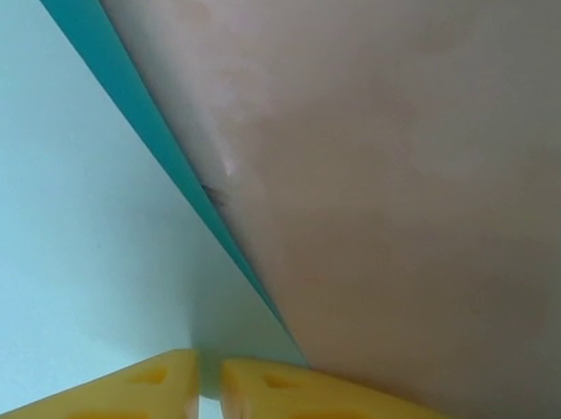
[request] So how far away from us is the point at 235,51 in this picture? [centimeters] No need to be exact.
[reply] 6 centimeters.
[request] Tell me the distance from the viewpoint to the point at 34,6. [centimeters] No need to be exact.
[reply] 7 centimeters.
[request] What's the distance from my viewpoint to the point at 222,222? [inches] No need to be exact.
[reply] 3 inches.
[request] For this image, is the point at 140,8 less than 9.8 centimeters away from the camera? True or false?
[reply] True.
